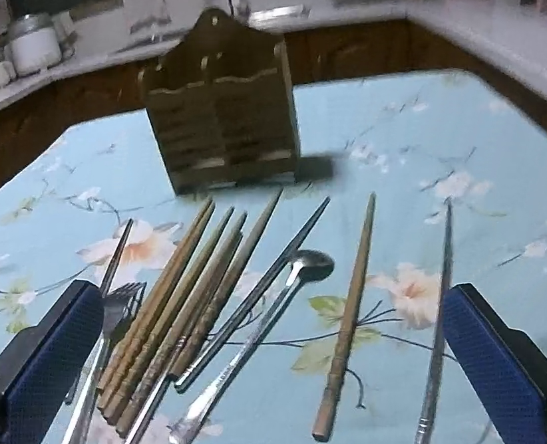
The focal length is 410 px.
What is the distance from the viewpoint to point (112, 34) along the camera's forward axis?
6.227 feet

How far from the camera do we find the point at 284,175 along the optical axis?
43.8 centimetres

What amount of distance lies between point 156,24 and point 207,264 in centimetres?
188.7

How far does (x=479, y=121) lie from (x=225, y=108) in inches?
12.74

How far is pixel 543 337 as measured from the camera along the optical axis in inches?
8.07

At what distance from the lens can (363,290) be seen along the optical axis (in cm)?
28.1

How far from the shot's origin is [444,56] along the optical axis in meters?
0.906

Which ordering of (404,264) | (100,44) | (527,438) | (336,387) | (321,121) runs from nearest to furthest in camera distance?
(527,438) → (336,387) → (404,264) → (321,121) → (100,44)

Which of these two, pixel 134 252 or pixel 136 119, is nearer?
pixel 134 252

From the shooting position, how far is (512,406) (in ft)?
0.227

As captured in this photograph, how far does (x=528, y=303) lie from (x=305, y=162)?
0.973ft

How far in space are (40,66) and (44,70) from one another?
0.027 m

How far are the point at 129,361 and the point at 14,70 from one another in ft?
6.446

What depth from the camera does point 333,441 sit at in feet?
0.630

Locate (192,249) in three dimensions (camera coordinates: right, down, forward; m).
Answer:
(-0.071, 0.025, 0.358)

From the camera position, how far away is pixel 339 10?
138.1cm

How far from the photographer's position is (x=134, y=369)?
0.247 m

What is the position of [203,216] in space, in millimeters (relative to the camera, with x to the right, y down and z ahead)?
(-68, -5, 397)

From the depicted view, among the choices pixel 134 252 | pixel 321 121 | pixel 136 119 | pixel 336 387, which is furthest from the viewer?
pixel 136 119

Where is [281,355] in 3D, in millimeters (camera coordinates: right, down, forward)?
(5, 85, 248)

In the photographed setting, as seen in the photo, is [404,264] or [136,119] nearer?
[404,264]

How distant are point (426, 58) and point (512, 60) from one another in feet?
2.048

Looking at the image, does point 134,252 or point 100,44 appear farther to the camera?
point 100,44
